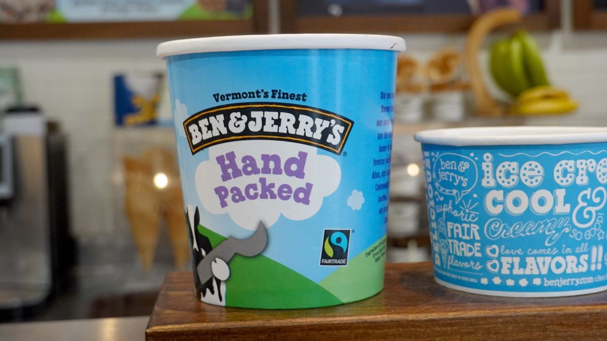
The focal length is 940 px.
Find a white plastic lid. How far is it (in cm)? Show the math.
Location: (279, 42)
Edge pixels: (158, 46), (403, 41)
Size in pixels = sqrt((403 - 158)^2 + (46 - 41)^2) = 245 px
Actual size ≈ 11.9 cm
Depth = focal length * actual size / size in pixels = 940 * 11.9 / 245 = 45.7 cm
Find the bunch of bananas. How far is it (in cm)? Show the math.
Location: (526, 77)
Edge pixels: (498, 41), (555, 112)
Size in pixels = sqrt((555 - 498)^2 + (112 - 41)^2) = 91 px
Actual size ≈ 13.3 cm
Depth = focal length * actual size / size in pixels = 940 * 13.3 / 91 = 137.4 cm
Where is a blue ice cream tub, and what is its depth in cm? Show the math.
Location: (284, 165)
Edge pixels: (279, 36), (291, 305)
Size in pixels = sqrt((291 - 279)^2 + (305 - 36)^2) = 269 px
Actual size ≈ 13.4 cm
Depth = focal length * actual size / size in pixels = 940 * 13.4 / 269 = 46.8 cm
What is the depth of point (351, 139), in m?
0.464
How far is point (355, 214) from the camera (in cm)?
47.3
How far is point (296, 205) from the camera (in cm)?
46.2
